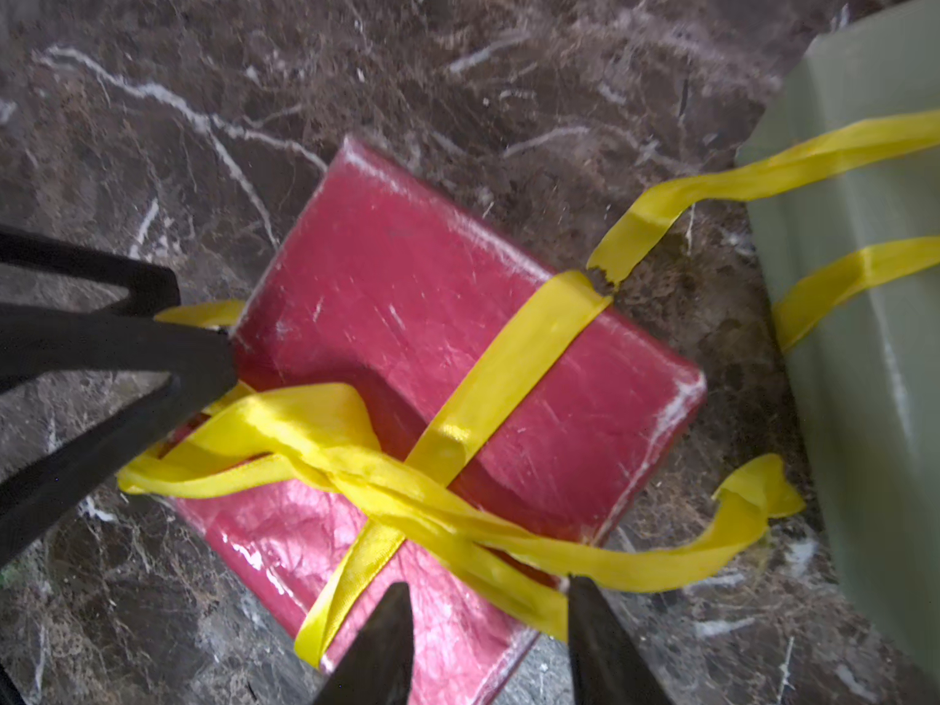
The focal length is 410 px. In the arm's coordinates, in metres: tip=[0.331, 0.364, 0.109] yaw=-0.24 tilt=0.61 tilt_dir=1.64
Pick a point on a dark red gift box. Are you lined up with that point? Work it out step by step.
Dark red gift box: pixel (395, 285)
Spot straight below the gripper: (499, 583)
Gap right in the image ≈ -0.033 m
Gap up in the image ≈ 0.075 m
Image right, in the arm's axes = (cos(yaw), sin(yaw)) = (cos(-0.24), sin(-0.24)) = (0.971, -0.238)
Image up, in the arm's axes = (-sin(yaw), cos(yaw)) = (0.238, 0.971)
Move = gap right × image right + gap up × image up = -0.033 × (0.971, -0.238) + 0.075 × (0.238, 0.971) = (-0.014, 0.081) m
Goal = tip + move = (0.331, 0.364) + (-0.014, 0.081) = (0.317, 0.445) m
Length of the move = √((-0.014)² + 0.081²) = 0.082 m
Lined up (within 0.02 m)? 0.082 ≥ 0.02, so no
